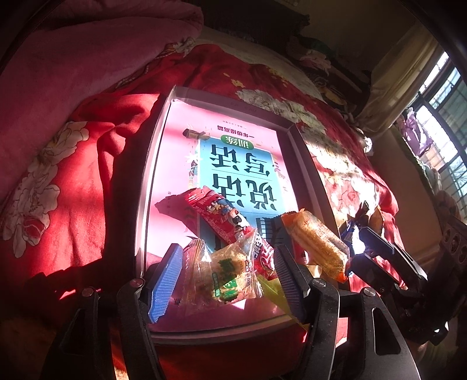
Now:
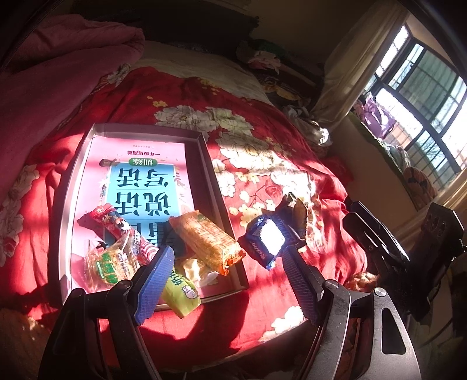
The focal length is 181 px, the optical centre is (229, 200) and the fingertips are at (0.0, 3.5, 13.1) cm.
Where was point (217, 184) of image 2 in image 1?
[319, 182]
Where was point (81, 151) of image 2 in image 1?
[162, 113]
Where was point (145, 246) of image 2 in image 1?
[267, 249]
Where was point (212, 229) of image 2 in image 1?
[327, 232]
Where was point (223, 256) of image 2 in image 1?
[344, 263]
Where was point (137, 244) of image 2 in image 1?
[257, 246]
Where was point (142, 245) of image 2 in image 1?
[264, 248]
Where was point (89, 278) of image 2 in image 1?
[190, 293]
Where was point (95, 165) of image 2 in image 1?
[177, 134]
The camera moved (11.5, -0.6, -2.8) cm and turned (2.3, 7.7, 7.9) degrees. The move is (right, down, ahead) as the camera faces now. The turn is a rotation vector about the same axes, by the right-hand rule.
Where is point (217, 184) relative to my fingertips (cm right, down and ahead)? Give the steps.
Same point in image 1: (319, 182)
Lens distortion: too large to triangulate
Estimated depth ≈ 28.5 cm
Right of the camera = (x − centre x) × depth / focal length = (217 − 229) × 28.5 / 181 = -1.9 cm
Down from the camera = (y − centre y) × depth / focal length = (184 − 200) × 28.5 / 181 = -2.5 cm
Offset = (right, down, depth) − fingertips = (-1.9, -2.5, 28.5) − (0.0, 3.5, 13.1) = (-1.9, -6.0, 15.4) cm
Between the fingers? no
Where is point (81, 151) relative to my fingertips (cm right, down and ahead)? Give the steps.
Same point in image 1: (162, 113)
Lens distortion: too large to triangulate
Estimated depth ≈ 20.4 cm
Right of the camera ≈ -23.2 cm
Down from the camera ≈ -7.6 cm
Offset = (right, down, depth) − fingertips = (-23.2, -7.6, 20.4) − (0.0, 3.5, 13.1) = (-23.2, -11.1, 7.3) cm
Between the fingers? no
